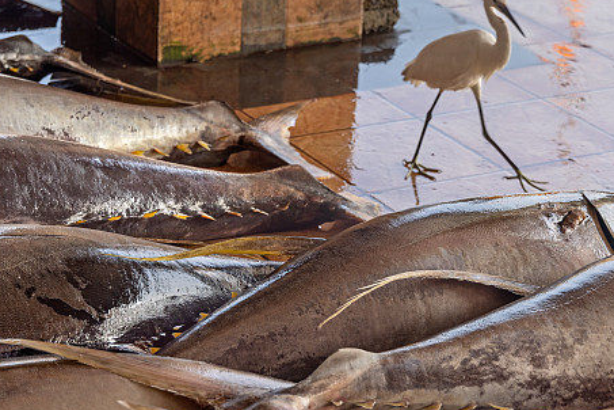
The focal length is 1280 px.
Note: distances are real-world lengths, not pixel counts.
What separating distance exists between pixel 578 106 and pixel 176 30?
6.19ft

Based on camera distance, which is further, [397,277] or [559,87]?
[559,87]

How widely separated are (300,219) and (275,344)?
111 cm

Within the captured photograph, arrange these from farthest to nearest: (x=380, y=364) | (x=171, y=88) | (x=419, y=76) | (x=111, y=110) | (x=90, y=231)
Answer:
(x=171, y=88) → (x=419, y=76) → (x=111, y=110) → (x=90, y=231) → (x=380, y=364)

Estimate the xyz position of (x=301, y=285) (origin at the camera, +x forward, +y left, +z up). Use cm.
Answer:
(209, 1, -13)

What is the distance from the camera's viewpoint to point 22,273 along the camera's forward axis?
2.16 meters

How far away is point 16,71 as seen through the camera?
4.03m

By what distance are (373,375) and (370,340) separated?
0.23m

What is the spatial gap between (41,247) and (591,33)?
194 inches

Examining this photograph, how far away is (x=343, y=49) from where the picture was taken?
249 inches

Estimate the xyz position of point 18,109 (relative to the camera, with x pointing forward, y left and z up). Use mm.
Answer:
(3271, 723, 241)

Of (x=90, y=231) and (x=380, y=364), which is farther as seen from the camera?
(x=90, y=231)

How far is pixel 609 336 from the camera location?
6.45 feet

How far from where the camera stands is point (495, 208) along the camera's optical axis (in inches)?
90.0

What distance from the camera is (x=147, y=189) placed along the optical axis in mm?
2880

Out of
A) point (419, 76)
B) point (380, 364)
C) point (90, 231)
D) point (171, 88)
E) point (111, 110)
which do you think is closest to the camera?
point (380, 364)

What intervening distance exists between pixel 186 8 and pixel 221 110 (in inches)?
94.1

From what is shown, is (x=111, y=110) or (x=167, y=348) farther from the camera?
(x=111, y=110)

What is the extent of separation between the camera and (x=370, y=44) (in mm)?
6417

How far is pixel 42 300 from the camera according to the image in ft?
6.99

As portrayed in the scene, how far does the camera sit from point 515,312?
78.5 inches

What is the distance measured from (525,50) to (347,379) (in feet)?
15.7

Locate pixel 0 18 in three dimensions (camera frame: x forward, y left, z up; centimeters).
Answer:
(623, 147, 89)
